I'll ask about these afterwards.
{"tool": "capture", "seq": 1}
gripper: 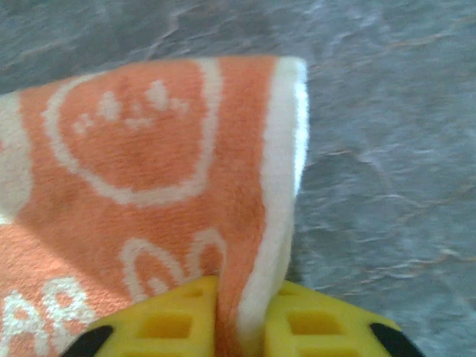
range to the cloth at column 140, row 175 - 10 centimeters
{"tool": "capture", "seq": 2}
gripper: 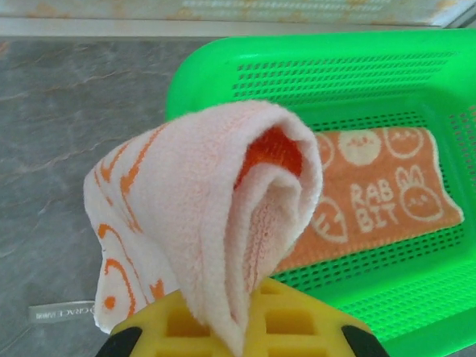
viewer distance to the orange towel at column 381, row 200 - 33 centimeters
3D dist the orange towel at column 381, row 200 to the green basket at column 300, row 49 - 18 centimeters
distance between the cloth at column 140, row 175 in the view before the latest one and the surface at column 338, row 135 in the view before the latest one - 6 centimeters
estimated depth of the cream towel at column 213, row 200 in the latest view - 6 centimeters
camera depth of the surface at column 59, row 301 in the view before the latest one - 11 centimeters
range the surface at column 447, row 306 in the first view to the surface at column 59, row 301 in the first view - 12 centimeters
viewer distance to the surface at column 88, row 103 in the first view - 10 centimeters
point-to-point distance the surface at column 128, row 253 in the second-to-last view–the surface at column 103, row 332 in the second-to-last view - 4 centimeters
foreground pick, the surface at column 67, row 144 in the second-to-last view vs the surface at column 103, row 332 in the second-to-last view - the surface at column 103, row 332 in the second-to-last view
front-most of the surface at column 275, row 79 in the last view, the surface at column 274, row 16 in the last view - the surface at column 275, row 79 in the last view
